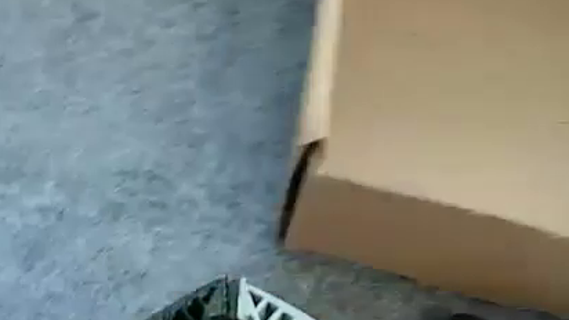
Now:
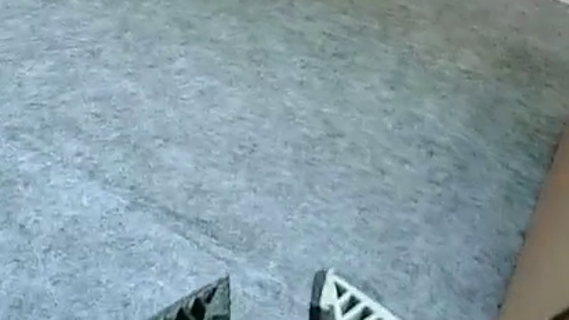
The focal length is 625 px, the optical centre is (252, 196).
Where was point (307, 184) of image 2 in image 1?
[68, 83]
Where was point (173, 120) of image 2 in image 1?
out of view
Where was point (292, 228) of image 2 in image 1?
[61, 138]
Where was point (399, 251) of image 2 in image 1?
[179, 126]
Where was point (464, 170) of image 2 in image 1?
[234, 14]
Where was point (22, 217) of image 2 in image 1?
out of view
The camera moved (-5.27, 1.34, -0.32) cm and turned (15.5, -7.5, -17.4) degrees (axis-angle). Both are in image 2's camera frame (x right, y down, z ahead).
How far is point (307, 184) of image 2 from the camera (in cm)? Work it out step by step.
Match in image 1: (68, 83)
Lens distortion: small
Corrected for the turn = (68, 83) rotated by (-15.5, 7.5, 17.4) degrees = (171, 216)
Shift in x = 171 - 307 = -136 px
Pixels from centre = 171 - 252 = -81 px
Depth = (focal length · move right - pixels from centre · move ahead) / shift = (625 · (-5.27) - (-81) · (-0.32)) / (-136) = (-3293.75 - 25.92) / (-136) = -3319.67 / (-136) = 24.4 cm
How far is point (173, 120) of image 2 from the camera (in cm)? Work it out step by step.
Match in image 1: out of view, so can't triangulate
Depth ≈ 25.0 cm
